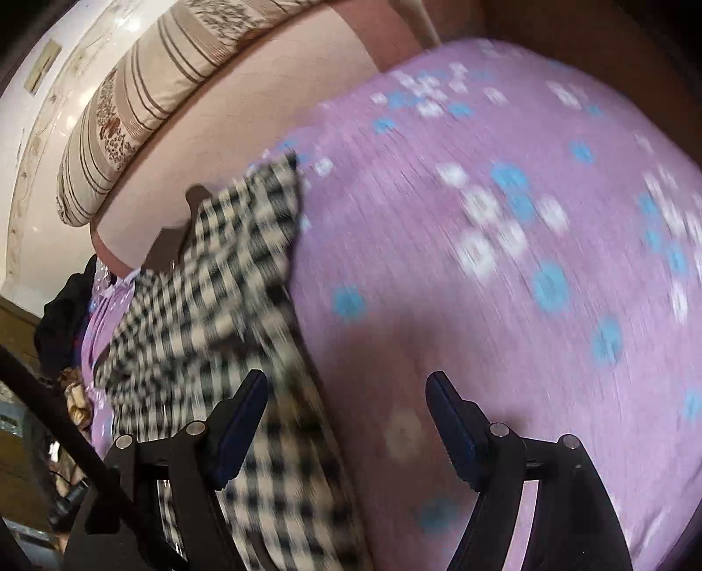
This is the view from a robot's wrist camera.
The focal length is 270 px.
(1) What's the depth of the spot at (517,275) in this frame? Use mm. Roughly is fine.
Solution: Approx. 128 mm
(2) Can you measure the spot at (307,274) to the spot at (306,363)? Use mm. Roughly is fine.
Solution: Approx. 67 mm
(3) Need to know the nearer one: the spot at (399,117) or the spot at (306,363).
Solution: The spot at (306,363)
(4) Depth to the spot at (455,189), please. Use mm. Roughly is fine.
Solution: Approx. 166 mm
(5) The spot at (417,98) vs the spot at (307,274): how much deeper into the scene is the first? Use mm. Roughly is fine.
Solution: Approx. 31 mm
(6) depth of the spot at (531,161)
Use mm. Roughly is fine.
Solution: Approx. 143 mm
